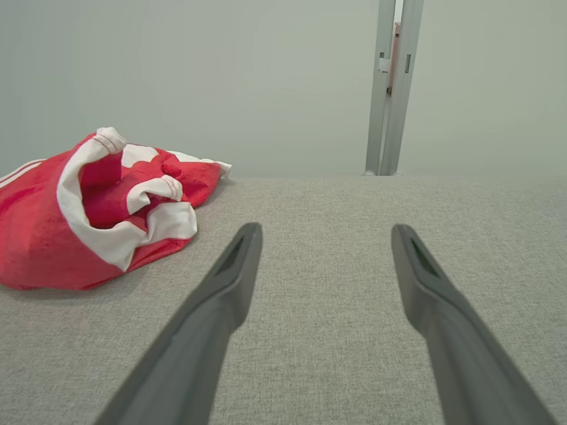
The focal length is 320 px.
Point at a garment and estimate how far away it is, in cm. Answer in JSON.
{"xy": [128, 225], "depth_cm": 25.3}
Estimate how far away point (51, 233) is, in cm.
21.2
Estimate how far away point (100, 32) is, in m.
0.60
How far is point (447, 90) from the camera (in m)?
0.68
